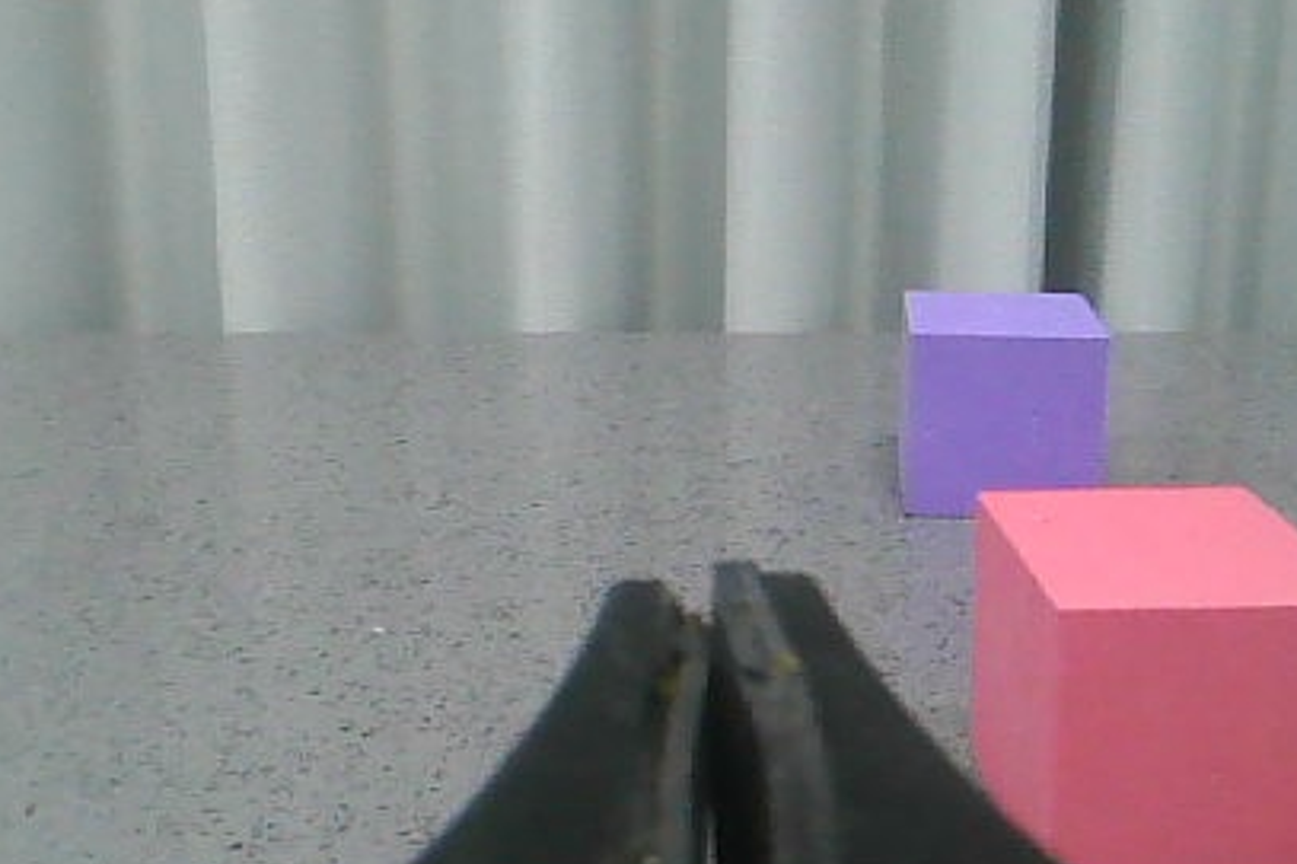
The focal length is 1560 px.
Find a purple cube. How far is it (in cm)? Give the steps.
Position in the image: (1002, 365)
Edges: (907, 402), (1104, 407)
Apparent size = √((1104 − 907)² + (407 − 402)²) = 197 px
True size ≈ 6.0 cm
Distance from the camera = focal length × true size ÷ apparent size = 1560 × 6.0 ÷ 197 = 47.5 cm
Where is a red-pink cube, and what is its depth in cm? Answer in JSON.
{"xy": [1171, 690], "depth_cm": 28.8}
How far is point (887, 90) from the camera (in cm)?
72.1
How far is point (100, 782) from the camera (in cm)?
34.0
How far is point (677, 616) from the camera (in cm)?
10.5
